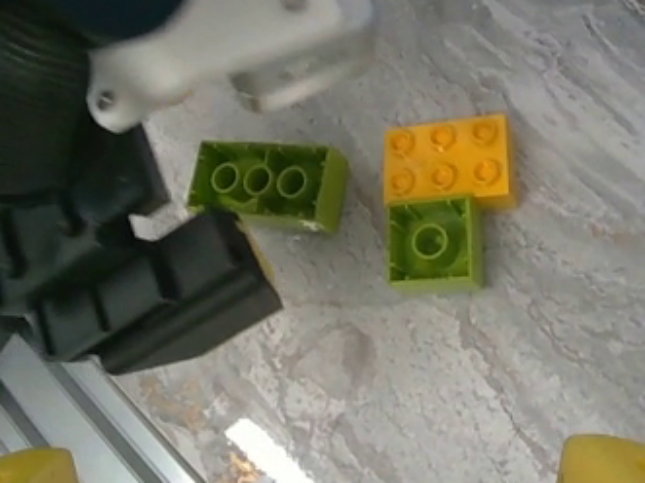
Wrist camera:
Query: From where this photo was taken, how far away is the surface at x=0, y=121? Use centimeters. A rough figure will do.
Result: About 17 cm.
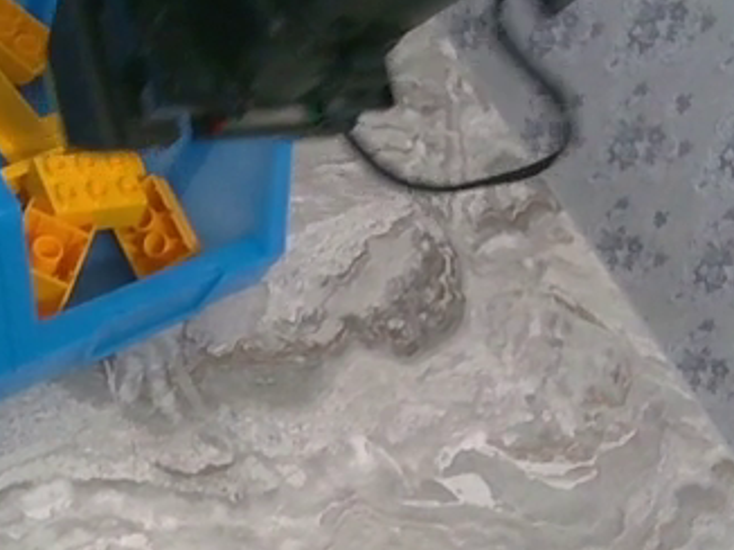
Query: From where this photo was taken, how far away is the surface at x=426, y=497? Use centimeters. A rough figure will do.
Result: About 47 cm.
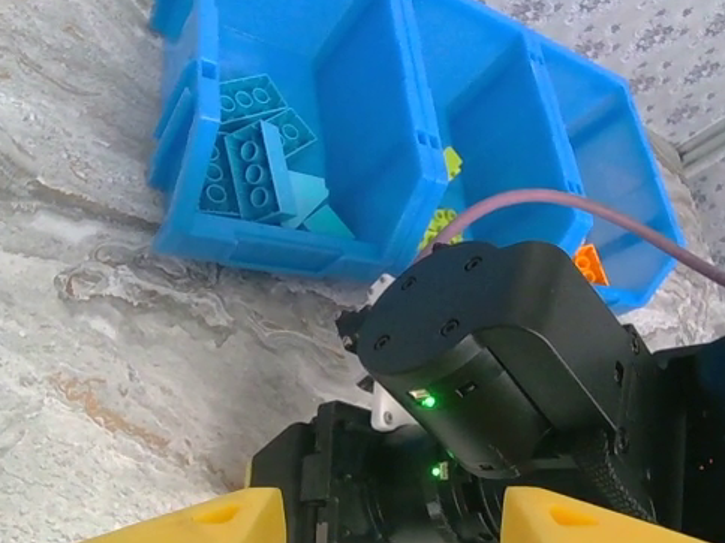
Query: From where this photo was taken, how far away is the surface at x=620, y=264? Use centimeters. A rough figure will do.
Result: About 58 cm.
